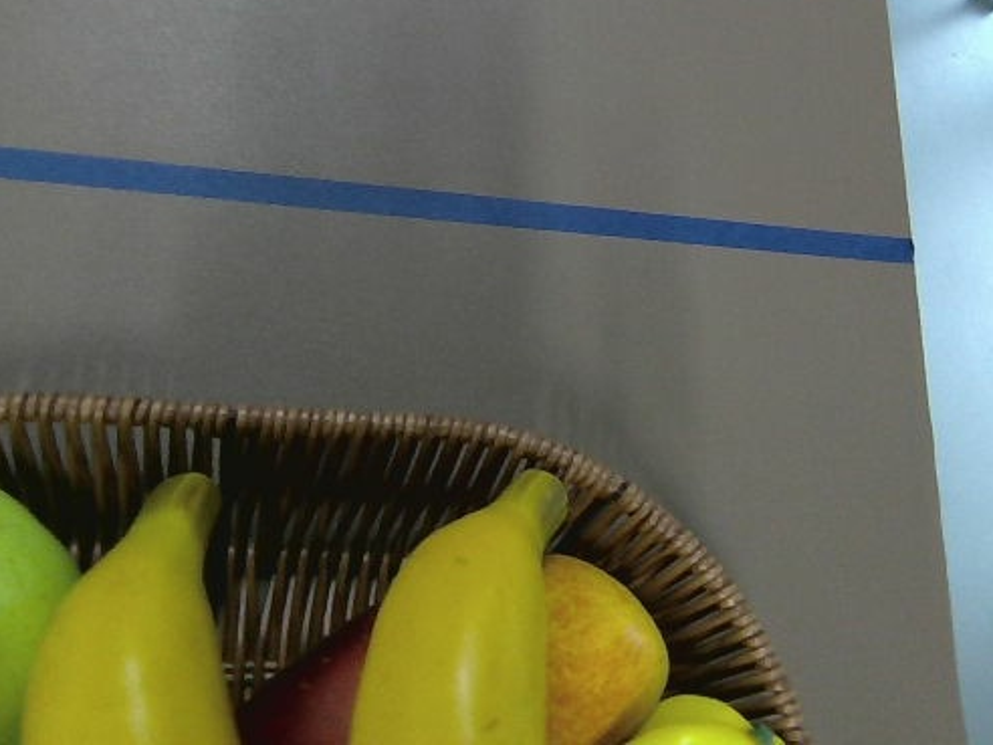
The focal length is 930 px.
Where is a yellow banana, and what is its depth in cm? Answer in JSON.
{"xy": [455, 669], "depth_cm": 17.4}
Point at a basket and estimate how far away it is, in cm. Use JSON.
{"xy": [334, 493], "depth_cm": 25.3}
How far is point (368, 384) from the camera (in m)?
0.28
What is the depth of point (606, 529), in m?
0.26
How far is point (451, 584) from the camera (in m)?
0.19
